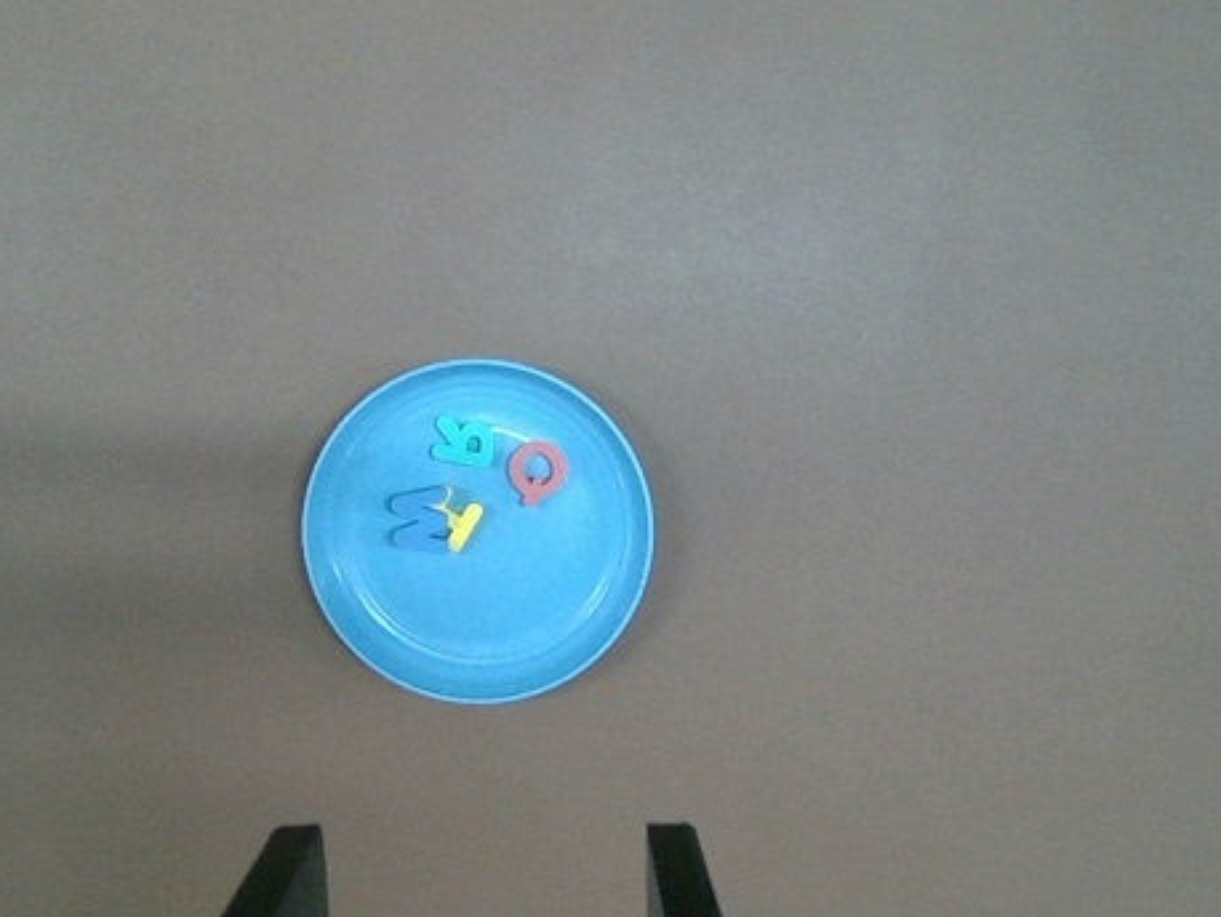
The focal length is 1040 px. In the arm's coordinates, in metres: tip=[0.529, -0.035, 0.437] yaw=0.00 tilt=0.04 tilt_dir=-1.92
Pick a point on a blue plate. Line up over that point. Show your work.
Blue plate: at (478, 507)
Spot straight below the gripper: (535, 482)
Gap right in the picture ≈ -0.033 m
Gap up in the picture ≈ -0.014 m
Picture right, in the arm's axes = (cos(yaw), sin(yaw)) = (cos(0.00), sin(0.00)) = (1.000, 0.000)
Picture up, in the arm's axes = (-sin(yaw), cos(yaw)) = (0.000, 1.000)
Move = gap right × picture right + gap up × picture up = -0.033 × (1.000, 0.000) + (-0.014) × (0.000, 1.000) = (-0.033, -0.014) m
Goal = tip + move = (0.529, -0.035) + (-0.033, -0.014) = (0.496, -0.049) m
Distance to move = √((-0.033)² + (-0.014)²) = 0.036 m
Lined up already (within 0.02 m)? 0.036 ≥ 0.02, so no
